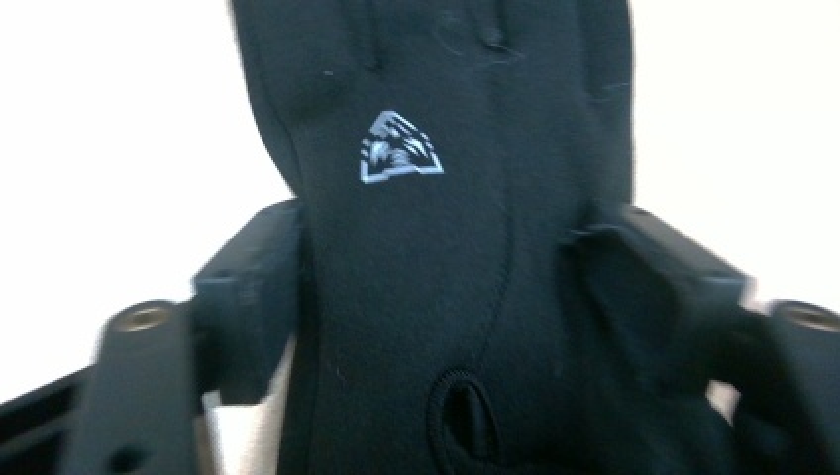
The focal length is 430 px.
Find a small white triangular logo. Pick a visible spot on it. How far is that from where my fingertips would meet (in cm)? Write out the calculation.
Where the fingertips would meet: pixel (459, 262), depth ≈ 11.2 cm
Small white triangular logo: pixel (397, 151), depth ≈ 11.1 cm
Forward = object depth - fingertip depth = 11.1 - 11.2 = -0.1 cm
Right of the fingertips ≈ -1.6 cm
Down from the fingertips ≈ -2.9 cm
Distance = √(forward² + right² + down²) = √((-0.1)² + (-1.6)² + (-2.9)²) = 3.3 cm
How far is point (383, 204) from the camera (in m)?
0.107
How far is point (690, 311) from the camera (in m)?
0.073
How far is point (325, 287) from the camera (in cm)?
10.0
